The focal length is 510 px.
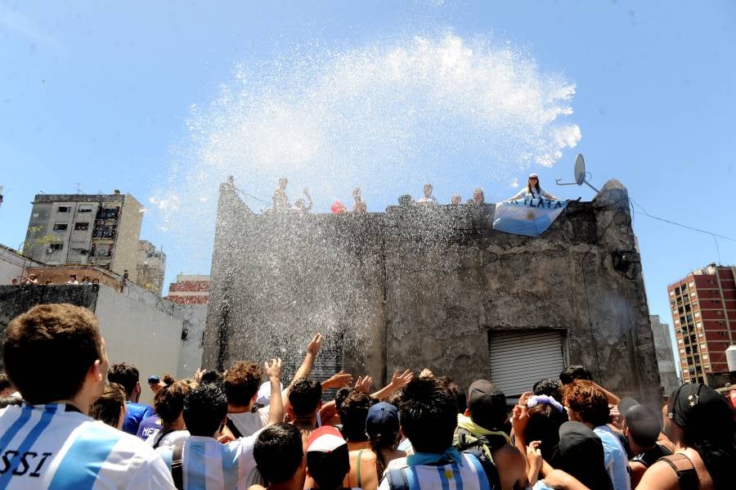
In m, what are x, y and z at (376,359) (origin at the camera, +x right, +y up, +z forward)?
(0.18, -2.44, 10.97)

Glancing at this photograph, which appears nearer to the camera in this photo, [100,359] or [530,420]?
[100,359]

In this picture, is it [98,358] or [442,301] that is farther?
[442,301]

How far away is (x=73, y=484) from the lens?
165cm

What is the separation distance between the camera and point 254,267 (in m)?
12.0

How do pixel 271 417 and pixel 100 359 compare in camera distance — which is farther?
pixel 271 417

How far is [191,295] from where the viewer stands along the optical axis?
62.9m

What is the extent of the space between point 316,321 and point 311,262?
1.35m

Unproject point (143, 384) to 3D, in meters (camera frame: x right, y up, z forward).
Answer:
(-8.45, -5.26, 19.38)

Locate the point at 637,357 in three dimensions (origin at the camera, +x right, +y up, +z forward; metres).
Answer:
(5.46, -2.27, 10.43)

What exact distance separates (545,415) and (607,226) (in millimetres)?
8438

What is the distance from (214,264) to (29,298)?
8.16 meters

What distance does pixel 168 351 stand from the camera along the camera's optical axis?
2145 cm

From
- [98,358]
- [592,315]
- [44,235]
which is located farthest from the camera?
[44,235]

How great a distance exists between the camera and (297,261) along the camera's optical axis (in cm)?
1168

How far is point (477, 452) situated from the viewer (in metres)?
2.99

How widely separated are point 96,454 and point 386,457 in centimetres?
206

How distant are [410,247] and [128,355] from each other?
12.4 metres

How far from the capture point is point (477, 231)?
1125cm

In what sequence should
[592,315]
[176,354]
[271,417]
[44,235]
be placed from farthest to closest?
[44,235] > [176,354] > [592,315] > [271,417]

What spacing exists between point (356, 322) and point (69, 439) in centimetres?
955

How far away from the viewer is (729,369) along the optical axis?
47.6ft

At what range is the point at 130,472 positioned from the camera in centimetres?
172
